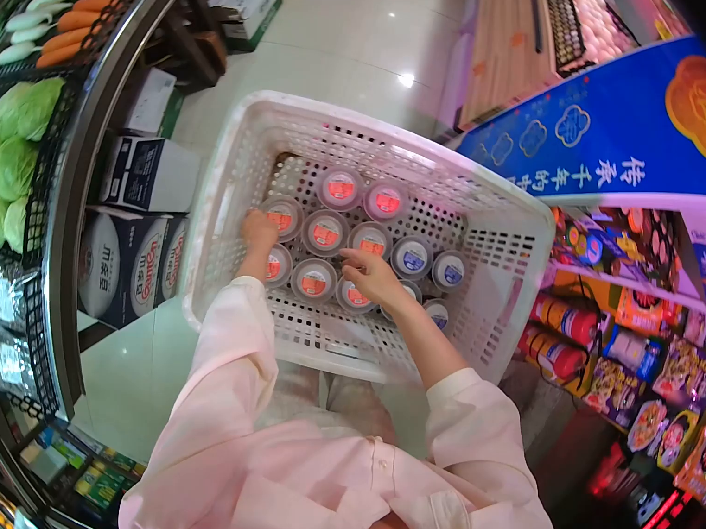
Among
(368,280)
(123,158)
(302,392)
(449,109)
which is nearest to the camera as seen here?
(368,280)

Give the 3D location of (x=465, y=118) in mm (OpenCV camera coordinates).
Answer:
(399, -513, 848)

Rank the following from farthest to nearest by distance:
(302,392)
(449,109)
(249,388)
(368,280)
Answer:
(449,109)
(302,392)
(368,280)
(249,388)

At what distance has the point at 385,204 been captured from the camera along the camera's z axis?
582 millimetres

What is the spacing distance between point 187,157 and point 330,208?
2.518 feet

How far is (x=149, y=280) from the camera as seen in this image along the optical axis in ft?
2.72

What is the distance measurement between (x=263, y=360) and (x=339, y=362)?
0.18m

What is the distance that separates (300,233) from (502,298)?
43.5 cm

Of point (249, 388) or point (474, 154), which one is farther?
point (474, 154)

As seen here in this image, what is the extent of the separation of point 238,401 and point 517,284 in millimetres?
496

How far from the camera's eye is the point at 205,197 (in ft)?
1.14

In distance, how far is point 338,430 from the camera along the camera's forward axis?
0.42m

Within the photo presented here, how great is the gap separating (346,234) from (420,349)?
31.0 cm

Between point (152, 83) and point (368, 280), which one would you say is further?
point (152, 83)

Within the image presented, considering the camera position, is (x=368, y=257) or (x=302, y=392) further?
(x=302, y=392)

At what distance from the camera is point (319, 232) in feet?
1.88

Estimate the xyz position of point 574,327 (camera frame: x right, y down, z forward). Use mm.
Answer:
(850, 221, 825)

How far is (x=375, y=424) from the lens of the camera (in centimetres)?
53.7

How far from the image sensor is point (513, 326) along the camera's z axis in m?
0.45

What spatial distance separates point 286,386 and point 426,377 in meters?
0.38

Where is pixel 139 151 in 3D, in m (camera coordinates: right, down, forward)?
(-0.691, -0.389, 0.687)

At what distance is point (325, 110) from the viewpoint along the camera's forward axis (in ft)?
1.15

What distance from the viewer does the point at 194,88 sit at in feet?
3.11
